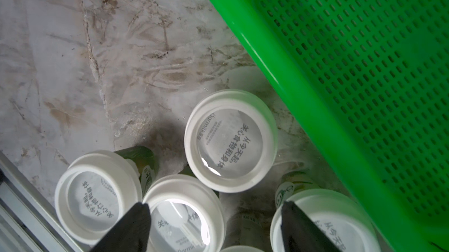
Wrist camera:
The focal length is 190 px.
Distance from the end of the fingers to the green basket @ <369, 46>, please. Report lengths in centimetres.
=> 20.2 cm
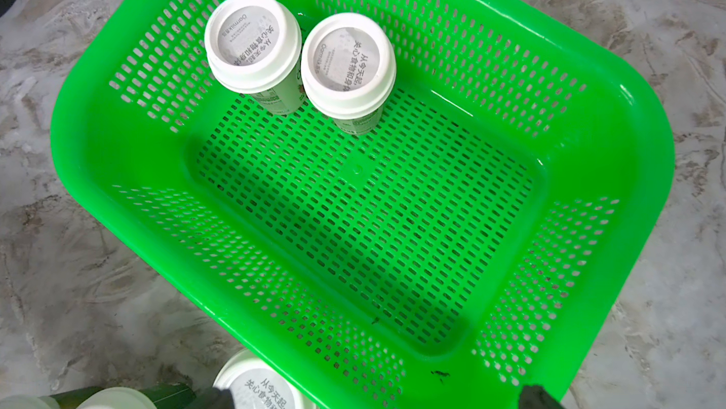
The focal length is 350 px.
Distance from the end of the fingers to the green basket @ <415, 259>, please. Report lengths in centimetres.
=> 20.5 cm
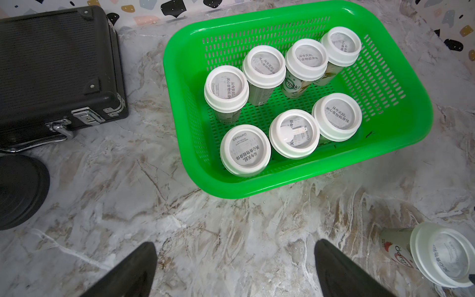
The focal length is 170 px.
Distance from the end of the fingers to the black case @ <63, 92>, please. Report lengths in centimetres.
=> 34.2 cm
